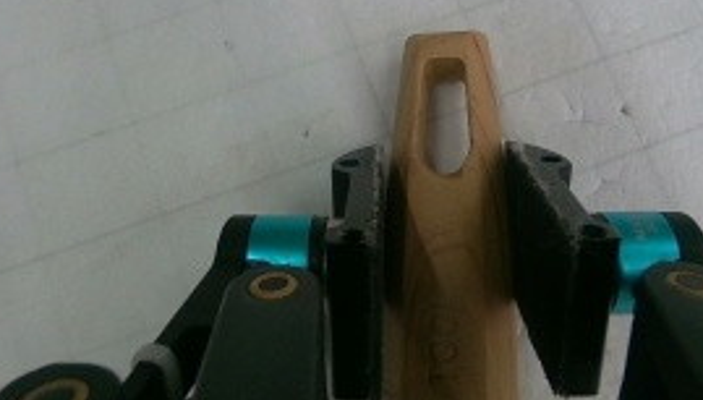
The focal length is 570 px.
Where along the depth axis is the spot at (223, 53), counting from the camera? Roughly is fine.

about 12 cm

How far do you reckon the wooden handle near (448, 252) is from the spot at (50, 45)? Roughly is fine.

about 9 cm

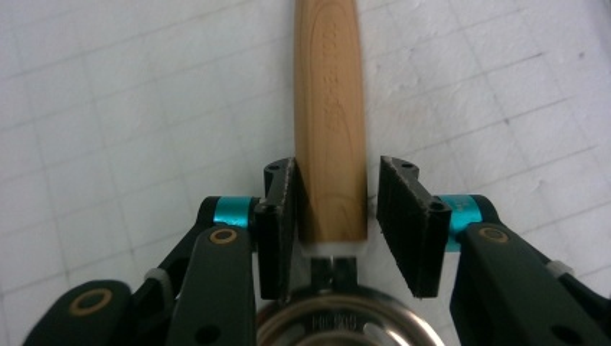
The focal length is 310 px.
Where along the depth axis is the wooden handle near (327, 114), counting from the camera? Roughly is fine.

about 9 cm

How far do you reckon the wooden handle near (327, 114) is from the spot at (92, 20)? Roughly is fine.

about 11 cm

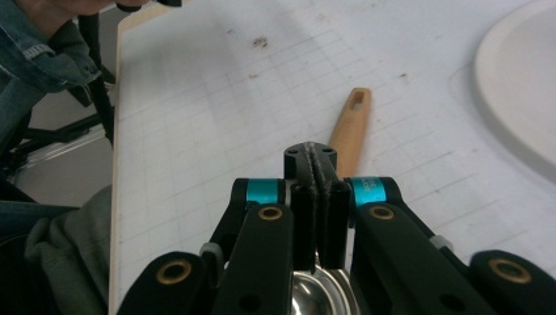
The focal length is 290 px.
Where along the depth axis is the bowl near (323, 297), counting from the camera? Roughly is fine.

about 15 cm

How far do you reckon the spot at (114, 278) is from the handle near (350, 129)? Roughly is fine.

about 19 cm

